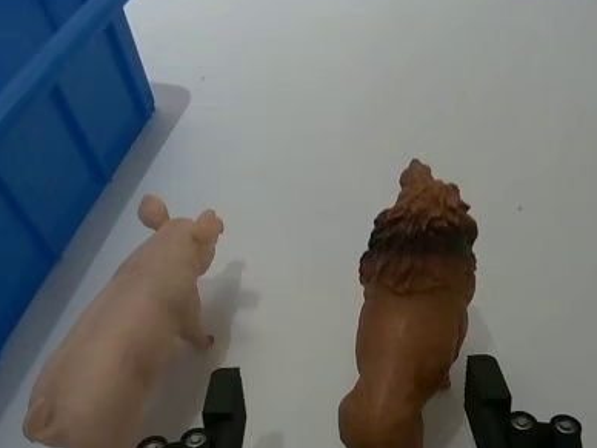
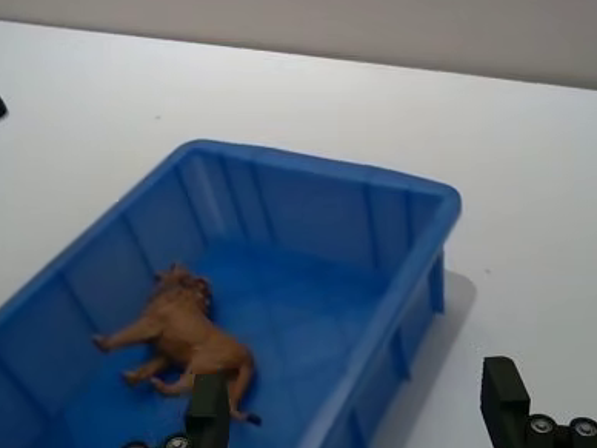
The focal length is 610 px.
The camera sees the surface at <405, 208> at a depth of 30.9 centimeters.
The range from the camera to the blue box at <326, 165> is 32.9 centimeters.
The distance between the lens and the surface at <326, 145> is 47.0 centimeters.
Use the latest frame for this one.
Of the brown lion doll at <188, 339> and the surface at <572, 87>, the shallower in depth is the brown lion doll at <188, 339>.
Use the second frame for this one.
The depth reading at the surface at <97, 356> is 33.5 centimeters.
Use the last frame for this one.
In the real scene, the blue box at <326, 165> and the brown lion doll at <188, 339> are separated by 11.6 centimeters, point to point.
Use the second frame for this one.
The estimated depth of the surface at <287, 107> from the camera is 52.2 centimeters.
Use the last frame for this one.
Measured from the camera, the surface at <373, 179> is 31.2 centimeters away.
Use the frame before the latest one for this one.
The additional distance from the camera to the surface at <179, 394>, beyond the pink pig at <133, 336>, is 4.4 centimeters.
